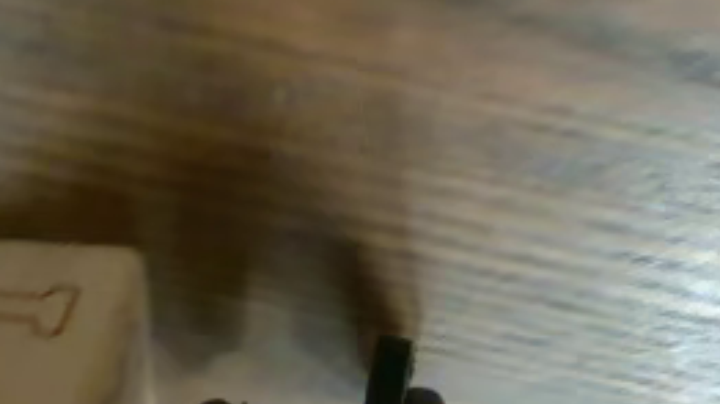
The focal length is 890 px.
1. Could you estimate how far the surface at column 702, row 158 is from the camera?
0.09 m
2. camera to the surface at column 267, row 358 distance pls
0.10 m
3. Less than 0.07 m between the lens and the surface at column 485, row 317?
nope
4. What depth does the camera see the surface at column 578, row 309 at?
0.10 m
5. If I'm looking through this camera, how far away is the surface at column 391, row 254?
0.10 m
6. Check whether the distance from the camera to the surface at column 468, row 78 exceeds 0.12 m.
nope
